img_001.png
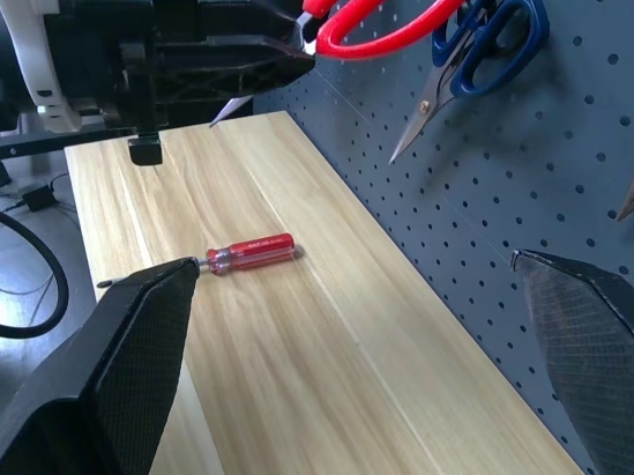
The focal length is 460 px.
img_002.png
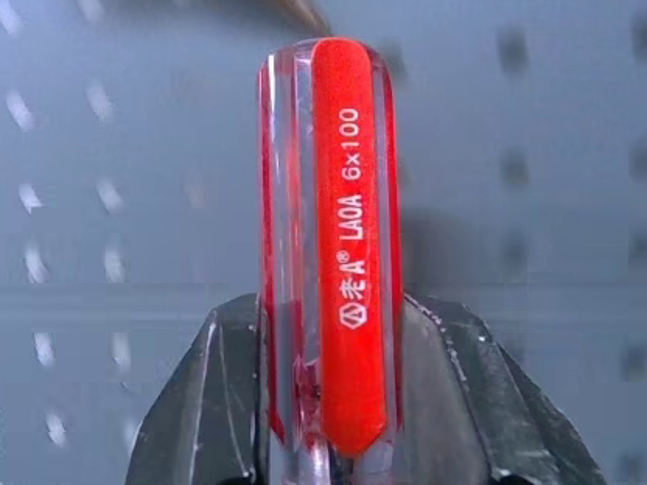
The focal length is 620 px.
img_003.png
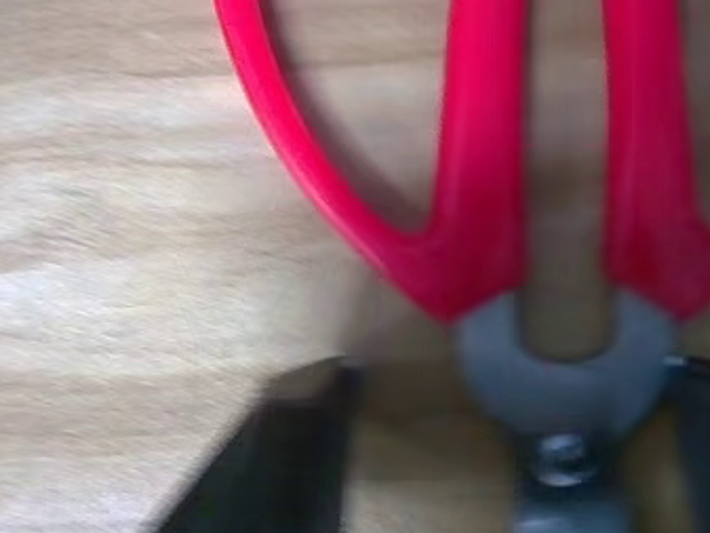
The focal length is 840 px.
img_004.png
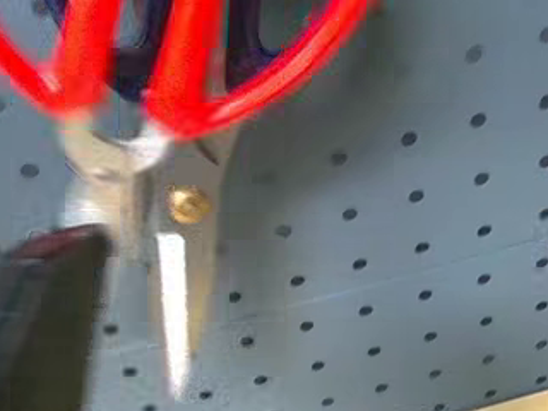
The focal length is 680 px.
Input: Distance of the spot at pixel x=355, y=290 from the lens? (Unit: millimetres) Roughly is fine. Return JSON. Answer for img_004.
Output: {"estimate_mm": 264}
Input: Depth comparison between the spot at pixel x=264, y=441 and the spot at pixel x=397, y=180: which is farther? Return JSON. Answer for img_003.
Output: {"estimate": "spot at pixel x=397, y=180"}
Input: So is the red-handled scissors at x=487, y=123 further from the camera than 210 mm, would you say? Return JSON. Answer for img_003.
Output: {"estimate": false}
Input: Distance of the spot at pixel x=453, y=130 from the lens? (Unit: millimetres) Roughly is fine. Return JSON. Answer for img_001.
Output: {"estimate_mm": 351}
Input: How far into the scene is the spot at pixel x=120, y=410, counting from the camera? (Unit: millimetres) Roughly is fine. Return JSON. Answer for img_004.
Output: {"estimate_mm": 291}
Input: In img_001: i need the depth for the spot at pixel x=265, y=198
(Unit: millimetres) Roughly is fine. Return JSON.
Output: {"estimate_mm": 502}
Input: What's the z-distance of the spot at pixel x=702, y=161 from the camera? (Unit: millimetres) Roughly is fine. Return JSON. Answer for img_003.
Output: {"estimate_mm": 101}
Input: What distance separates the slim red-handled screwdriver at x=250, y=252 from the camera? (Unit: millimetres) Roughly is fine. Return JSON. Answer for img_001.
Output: {"estimate_mm": 426}
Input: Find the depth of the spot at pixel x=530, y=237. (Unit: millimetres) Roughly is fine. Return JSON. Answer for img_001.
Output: {"estimate_mm": 313}
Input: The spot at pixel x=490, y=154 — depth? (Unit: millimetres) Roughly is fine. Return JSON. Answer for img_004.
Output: {"estimate_mm": 234}
